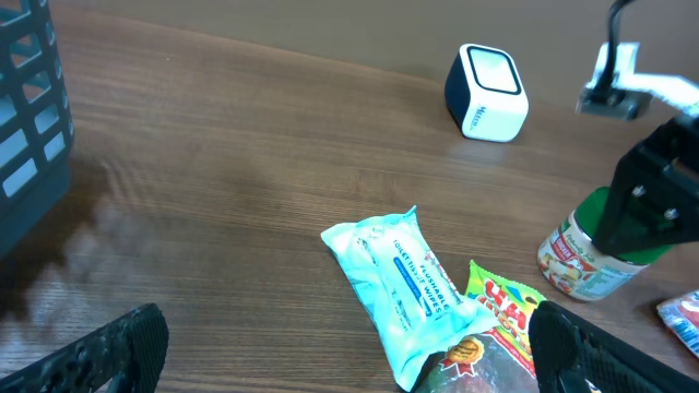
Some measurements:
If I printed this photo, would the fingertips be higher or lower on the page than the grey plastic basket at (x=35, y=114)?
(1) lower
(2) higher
1
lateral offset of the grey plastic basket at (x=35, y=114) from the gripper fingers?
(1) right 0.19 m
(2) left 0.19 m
2
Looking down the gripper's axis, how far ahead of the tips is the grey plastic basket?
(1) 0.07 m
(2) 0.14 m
2
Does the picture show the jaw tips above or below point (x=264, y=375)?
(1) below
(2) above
2
